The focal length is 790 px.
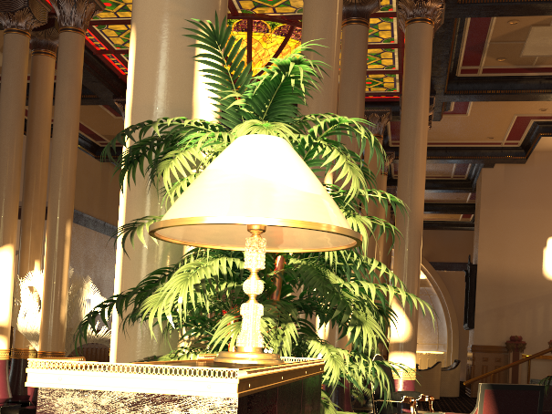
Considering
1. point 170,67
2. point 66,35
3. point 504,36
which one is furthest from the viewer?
point 504,36

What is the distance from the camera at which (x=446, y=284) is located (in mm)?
31338

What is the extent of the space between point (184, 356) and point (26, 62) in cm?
1019

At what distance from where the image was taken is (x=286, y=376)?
3.87ft

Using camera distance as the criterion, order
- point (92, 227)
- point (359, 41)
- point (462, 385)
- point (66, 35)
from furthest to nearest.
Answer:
point (462, 385) → point (92, 227) → point (66, 35) → point (359, 41)

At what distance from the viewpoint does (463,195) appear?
2603 centimetres

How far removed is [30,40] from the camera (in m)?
12.5

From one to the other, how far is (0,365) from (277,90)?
9.57 m

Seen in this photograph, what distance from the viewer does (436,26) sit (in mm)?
11518

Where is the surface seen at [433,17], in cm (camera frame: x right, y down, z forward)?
(200, -240, 1066)

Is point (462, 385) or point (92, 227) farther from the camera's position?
point (462, 385)

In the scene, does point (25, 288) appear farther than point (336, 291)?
Yes

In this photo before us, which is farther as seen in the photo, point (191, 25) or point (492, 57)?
point (492, 57)

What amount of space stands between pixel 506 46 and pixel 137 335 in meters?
12.1

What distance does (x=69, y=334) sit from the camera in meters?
11.4

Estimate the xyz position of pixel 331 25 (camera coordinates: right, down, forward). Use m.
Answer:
(0.46, -1.55, 7.15)

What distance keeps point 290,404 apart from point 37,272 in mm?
11209

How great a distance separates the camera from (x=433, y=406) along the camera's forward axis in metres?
16.0

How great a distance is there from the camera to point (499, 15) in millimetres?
11625

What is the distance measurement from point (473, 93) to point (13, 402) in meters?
9.66

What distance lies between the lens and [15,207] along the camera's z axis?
1122cm

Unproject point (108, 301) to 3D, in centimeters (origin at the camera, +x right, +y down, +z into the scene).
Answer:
(-50, 28, 236)

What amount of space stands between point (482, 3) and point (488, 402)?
6.73 meters
